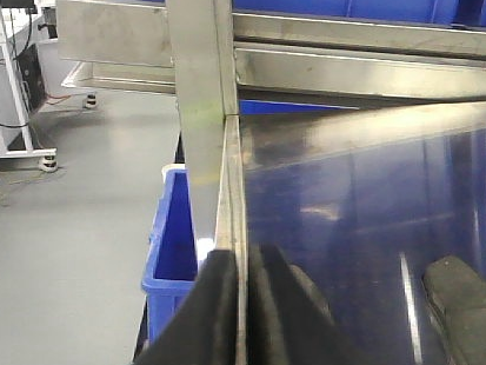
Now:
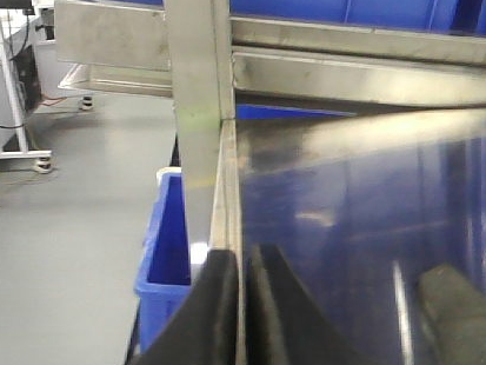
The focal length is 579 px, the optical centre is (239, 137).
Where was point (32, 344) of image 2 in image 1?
[41, 341]
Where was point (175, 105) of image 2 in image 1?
[178, 102]
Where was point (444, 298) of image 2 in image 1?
[450, 290]
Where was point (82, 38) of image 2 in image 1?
[85, 36]
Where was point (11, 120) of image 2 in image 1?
[15, 119]
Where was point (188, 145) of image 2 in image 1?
[192, 141]
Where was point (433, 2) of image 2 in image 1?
out of view
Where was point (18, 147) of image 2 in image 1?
[23, 146]
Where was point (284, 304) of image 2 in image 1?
on the gripper
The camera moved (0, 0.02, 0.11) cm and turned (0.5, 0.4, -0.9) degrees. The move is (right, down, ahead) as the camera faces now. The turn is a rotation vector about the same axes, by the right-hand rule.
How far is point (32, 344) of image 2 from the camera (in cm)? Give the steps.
Same point in image 1: (41, 341)
Lens distortion: small
Corrected for the turn = (41, 341) rotated by (-0.5, -0.4, 0.9) degrees = (33, 344)
Disparity in x = 33 − 32 = 1 px, too small to triangulate
Estimated depth ≈ 146.5 cm
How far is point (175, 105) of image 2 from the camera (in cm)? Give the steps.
Same point in image 1: (178, 102)
Lens distortion: small
Corrected for the turn = (178, 102) rotated by (-0.5, -0.4, 0.9) degrees = (174, 106)
Disparity in x = 174 − 175 = -1 px, too small to triangulate
Estimated depth ≈ 61.6 cm
